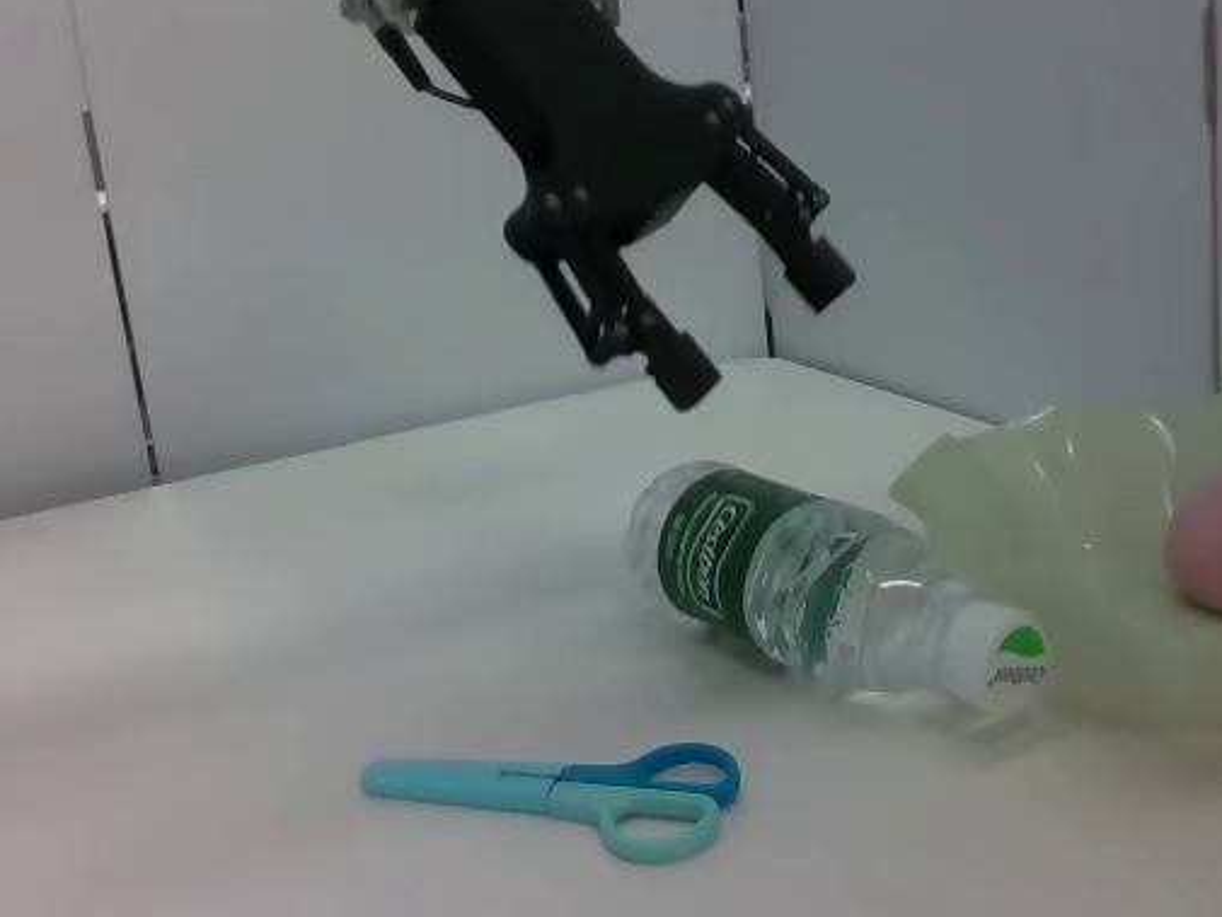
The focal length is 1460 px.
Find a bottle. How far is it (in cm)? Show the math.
Location: (814, 579)
Edge pixels: (801, 673), (879, 517)
Span in pixels = sqrt((879 - 801)**2 + (673 - 517)**2) = 174 px
Actual span ~ 5.9 cm
Distance = focal length * actual span / span in pixels = 1460 * 5.9 / 174 = 49.5 cm
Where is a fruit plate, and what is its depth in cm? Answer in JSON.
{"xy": [1051, 506], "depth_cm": 58.1}
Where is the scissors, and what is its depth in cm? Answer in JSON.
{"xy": [589, 794], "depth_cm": 44.3}
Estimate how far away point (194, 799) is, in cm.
47.9
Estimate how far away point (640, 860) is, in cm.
41.6
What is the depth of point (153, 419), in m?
0.84
